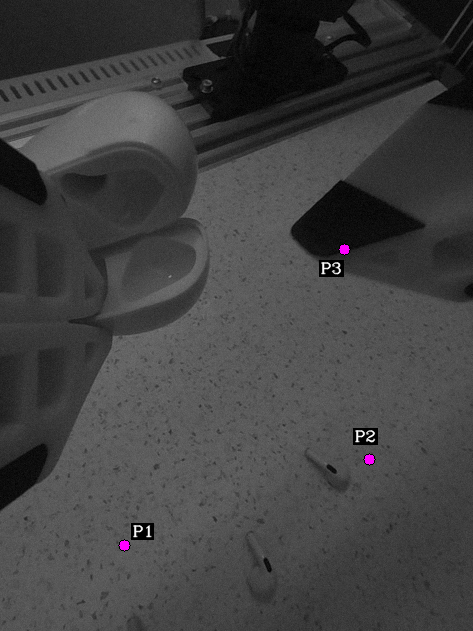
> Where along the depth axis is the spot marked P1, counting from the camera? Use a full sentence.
The distance between the lens and the spot marked P1 is 8.7 in.
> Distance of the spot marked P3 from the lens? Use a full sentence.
The spot marked P3 has a depth from the camera of 3.1 in.
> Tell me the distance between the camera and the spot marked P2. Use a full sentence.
Along the camera's viewing axis, the spot marked P2 is 10.8 in out.
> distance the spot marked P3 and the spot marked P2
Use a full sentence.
distance from the spot marked P3 to the spot marked P2 is roughly 9.5 in
